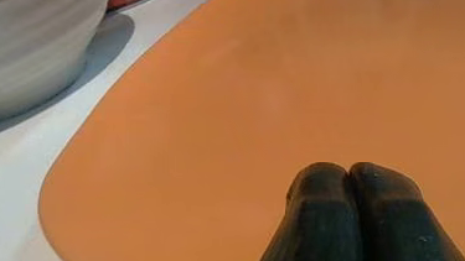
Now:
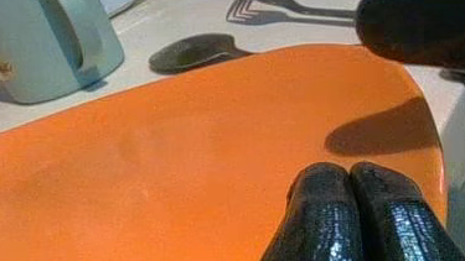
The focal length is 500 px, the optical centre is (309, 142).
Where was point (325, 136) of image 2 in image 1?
out of view
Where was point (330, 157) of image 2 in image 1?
out of view
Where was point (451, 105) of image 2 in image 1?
out of view
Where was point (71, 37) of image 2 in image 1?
out of view
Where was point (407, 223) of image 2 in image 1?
on the gripper
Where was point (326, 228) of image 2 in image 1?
on the gripper
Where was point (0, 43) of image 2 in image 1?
out of view
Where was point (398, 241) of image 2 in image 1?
on the gripper
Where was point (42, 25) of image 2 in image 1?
out of view
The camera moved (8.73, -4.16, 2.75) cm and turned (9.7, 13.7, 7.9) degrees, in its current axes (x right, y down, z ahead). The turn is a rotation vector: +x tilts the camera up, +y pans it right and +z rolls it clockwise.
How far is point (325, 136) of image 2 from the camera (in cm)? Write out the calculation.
Match in image 1: out of view, so can't triangulate
Depth by eye ≈ 18.4 cm
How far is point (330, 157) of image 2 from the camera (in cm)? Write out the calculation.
Match in image 1: out of view, so can't triangulate
Depth by eye ≈ 17.3 cm
